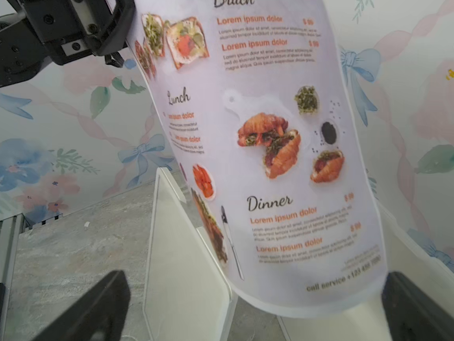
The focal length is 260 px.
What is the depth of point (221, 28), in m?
0.146
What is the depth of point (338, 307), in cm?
15.2
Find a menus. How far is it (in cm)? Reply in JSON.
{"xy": [232, 42], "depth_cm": 14.7}
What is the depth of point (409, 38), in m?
0.468
